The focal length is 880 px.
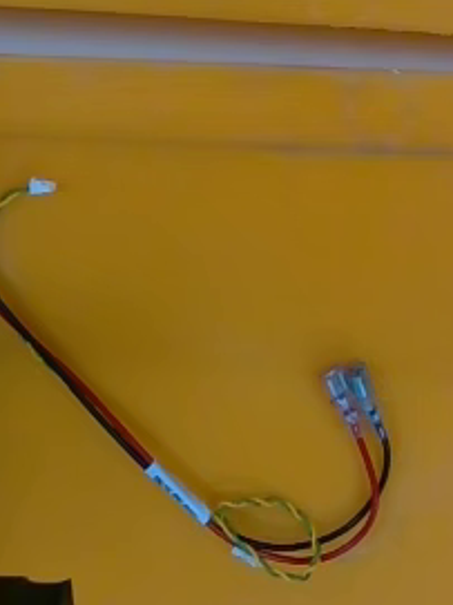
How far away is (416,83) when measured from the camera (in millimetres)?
150

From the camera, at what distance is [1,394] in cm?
26.3

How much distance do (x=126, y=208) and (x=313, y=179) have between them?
5.0 centimetres

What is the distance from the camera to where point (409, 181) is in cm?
22.4

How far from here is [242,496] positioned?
0.885 feet

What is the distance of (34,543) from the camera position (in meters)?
0.28

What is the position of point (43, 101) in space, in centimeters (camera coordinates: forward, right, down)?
(15.8, -3.3, -3.6)

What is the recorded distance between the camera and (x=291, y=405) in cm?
25.5

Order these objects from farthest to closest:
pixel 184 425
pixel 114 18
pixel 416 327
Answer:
1. pixel 184 425
2. pixel 416 327
3. pixel 114 18

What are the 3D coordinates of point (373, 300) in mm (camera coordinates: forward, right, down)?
(239, 40, -1)

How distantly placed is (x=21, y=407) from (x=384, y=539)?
0.374 ft

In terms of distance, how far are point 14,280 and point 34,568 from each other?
3.82 inches

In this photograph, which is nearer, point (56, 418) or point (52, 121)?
point (52, 121)

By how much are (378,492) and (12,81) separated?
165 mm

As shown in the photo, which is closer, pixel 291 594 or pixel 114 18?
pixel 114 18

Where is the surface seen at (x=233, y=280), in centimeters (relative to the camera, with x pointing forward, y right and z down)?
(24.0, 0.2, -0.6)

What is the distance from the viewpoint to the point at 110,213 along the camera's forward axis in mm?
236

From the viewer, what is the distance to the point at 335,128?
0.15 m

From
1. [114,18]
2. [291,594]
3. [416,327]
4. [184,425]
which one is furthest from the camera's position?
[291,594]

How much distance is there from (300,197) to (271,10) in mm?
85

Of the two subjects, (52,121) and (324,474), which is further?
(324,474)

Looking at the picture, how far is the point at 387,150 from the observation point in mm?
157
